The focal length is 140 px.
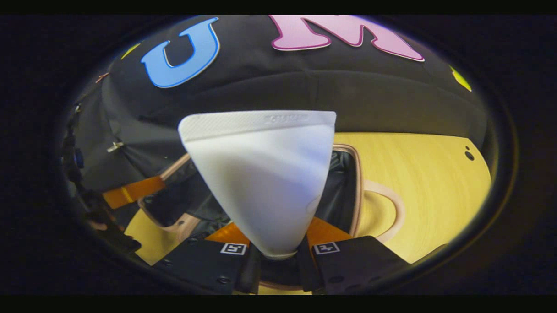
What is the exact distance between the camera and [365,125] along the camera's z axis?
0.33 metres

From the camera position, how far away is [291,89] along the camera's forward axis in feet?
0.98

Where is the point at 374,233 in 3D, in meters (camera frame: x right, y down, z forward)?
(0.154, 0.132, 0.136)

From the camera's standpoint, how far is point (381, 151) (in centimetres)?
27.6

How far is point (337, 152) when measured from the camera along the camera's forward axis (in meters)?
0.25

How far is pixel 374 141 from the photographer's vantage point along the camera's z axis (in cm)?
31.1

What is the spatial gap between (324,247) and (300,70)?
0.34m

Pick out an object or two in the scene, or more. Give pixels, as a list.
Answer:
- yellow wooden table (431,182)
- white squeeze tube (261,182)

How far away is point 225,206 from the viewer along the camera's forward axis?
54 mm

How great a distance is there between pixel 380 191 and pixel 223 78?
0.45 metres

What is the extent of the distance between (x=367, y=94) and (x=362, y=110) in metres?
0.06

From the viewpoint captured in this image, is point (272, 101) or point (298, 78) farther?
point (272, 101)

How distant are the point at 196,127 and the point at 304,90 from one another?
0.32 meters

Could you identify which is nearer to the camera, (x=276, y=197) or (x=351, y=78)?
(x=276, y=197)

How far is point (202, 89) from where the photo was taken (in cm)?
32.8

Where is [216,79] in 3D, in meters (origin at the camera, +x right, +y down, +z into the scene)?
(-0.169, -0.247, 0.293)

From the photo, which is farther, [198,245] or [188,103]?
[188,103]

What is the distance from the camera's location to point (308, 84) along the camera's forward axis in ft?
0.91
